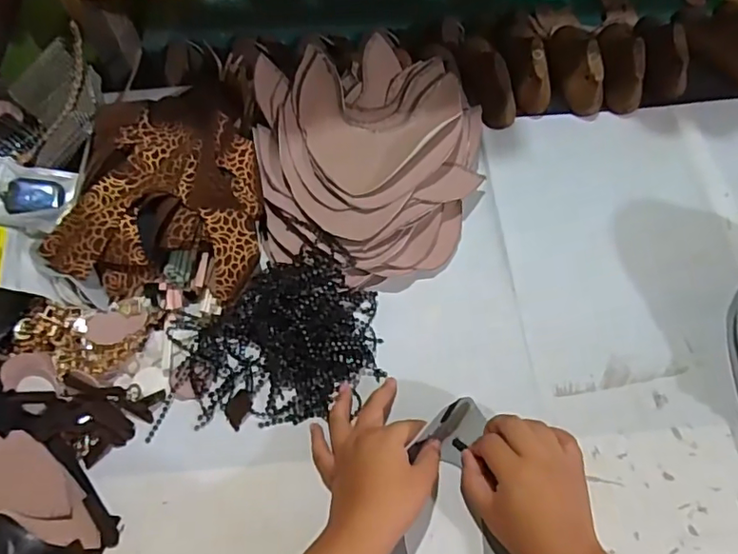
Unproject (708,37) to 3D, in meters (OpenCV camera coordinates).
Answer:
(0.402, -0.283, 0.648)

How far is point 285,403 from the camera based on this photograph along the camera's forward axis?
1.583 ft

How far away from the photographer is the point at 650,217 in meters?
0.563

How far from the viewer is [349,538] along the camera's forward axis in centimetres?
35.8

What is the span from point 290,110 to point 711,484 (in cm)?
51.2

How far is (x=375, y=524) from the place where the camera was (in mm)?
368

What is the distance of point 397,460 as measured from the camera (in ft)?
1.321

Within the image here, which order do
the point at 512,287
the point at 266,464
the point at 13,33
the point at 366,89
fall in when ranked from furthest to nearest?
the point at 13,33 → the point at 366,89 → the point at 512,287 → the point at 266,464

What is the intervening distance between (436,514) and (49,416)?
333mm

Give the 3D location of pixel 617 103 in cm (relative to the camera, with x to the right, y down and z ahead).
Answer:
(28.4, -19.8, 62.7)

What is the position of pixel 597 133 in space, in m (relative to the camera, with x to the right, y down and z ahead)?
(0.260, -0.163, 0.624)

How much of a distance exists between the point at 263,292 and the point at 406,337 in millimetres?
141

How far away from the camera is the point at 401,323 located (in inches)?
20.41

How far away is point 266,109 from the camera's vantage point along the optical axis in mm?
570

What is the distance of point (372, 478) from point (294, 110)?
0.377 m

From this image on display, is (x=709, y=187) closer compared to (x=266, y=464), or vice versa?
(x=266, y=464)

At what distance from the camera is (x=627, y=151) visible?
1.987 ft

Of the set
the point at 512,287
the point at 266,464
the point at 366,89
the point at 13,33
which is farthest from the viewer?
the point at 13,33

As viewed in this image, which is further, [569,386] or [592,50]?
[592,50]

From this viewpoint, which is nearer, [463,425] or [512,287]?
[463,425]

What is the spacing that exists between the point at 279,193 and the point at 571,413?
0.343m

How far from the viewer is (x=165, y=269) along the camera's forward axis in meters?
0.507

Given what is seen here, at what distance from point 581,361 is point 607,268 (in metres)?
0.104
